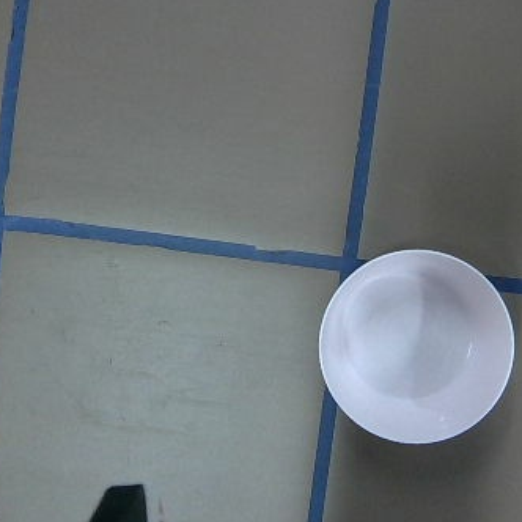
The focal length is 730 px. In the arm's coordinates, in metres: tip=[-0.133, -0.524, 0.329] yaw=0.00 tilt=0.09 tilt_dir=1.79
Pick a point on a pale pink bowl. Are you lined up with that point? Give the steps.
Pale pink bowl: at (417, 348)
Spot straight below the gripper: (337, 315)
Gap right in the image ≈ 0.054 m
Gap up in the image ≈ -0.024 m
Image right, in the arm's axes = (cos(yaw), sin(yaw)) = (cos(0.00), sin(0.00)) = (1.000, 0.000)
Image up, in the arm's axes = (-sin(yaw), cos(yaw)) = (0.000, 1.000)
Move = gap right × image right + gap up × image up = 0.054 × (1.000, 0.000) + (-0.024) × (0.000, 1.000) = (0.054, -0.024) m
Goal = tip + move = (-0.133, -0.524) + (0.054, -0.024) = (-0.079, -0.548) m
Distance to move = √(0.054² + (-0.024)²) = 0.059 m
Lined up (within 0.02 m)? 0.059 ≥ 0.02, so no
